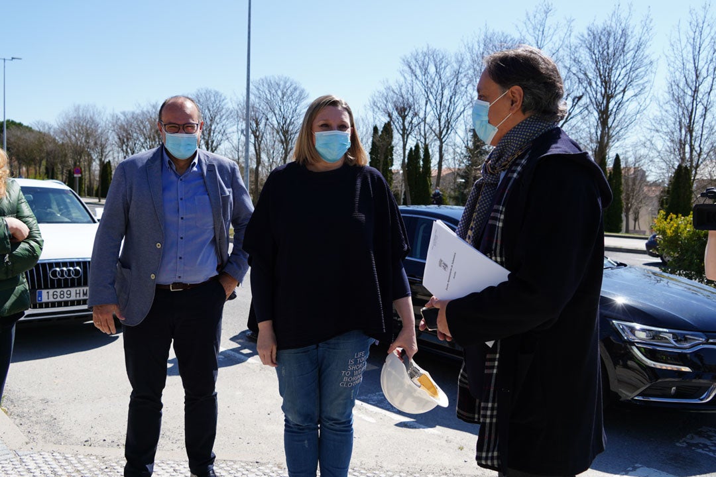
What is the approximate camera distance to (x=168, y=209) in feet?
9.82

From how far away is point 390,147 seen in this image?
1596 inches

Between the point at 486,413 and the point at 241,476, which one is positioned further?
the point at 241,476

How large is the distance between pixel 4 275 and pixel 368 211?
7.53 feet

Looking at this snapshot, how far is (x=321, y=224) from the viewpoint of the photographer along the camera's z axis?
246 cm

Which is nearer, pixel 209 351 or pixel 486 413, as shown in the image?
pixel 486 413

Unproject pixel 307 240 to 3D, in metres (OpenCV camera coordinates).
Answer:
(-0.22, 0.01, 2.45)

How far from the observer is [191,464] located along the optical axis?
10.1ft

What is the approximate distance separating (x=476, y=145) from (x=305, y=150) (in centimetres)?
3217

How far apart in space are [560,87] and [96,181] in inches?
2919

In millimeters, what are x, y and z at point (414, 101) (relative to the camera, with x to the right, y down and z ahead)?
(3604, -8808, 36219)

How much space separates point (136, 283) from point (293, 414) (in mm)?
1095

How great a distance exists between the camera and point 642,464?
148 inches

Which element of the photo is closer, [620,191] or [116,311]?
[116,311]

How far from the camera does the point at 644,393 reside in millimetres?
4105

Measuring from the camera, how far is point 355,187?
2580 millimetres

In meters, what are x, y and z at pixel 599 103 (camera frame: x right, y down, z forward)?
(14.18, -7.95, 33.03)

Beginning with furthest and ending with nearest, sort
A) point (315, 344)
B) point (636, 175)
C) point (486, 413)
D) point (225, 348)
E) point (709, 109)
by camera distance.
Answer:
point (636, 175) > point (709, 109) > point (225, 348) > point (315, 344) > point (486, 413)

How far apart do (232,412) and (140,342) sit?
1756 millimetres

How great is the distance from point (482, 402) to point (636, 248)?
25.2m

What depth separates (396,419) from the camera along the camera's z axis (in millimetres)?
4469

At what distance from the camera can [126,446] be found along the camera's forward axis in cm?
300

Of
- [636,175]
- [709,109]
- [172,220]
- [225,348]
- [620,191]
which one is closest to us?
[172,220]
